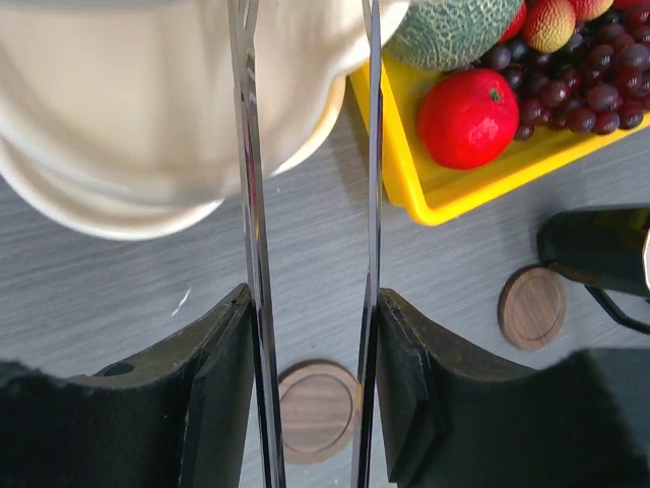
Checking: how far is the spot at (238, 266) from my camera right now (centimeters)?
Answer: 31.0 cm.
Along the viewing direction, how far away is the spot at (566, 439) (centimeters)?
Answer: 4.0 cm.
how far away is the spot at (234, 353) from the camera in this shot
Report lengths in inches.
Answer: 4.0 in.
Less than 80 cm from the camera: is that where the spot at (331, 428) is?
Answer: Yes.
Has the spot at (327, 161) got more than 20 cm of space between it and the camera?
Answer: Yes.
